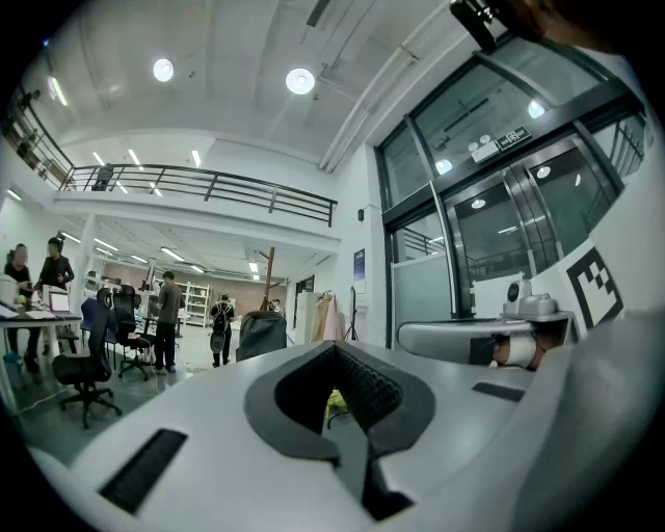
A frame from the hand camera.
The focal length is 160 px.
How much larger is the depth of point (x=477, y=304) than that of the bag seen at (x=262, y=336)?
0.23 m.

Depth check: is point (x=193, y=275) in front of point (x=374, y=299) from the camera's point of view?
No.

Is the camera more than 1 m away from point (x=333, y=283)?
Yes.

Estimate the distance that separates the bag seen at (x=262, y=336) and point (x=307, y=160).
4.32 m.

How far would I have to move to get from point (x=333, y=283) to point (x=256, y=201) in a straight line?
2.33 m.

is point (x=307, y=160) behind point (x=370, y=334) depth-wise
Yes.

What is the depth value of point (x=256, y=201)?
2.90 m.

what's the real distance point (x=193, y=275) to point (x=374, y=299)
7.93 m.

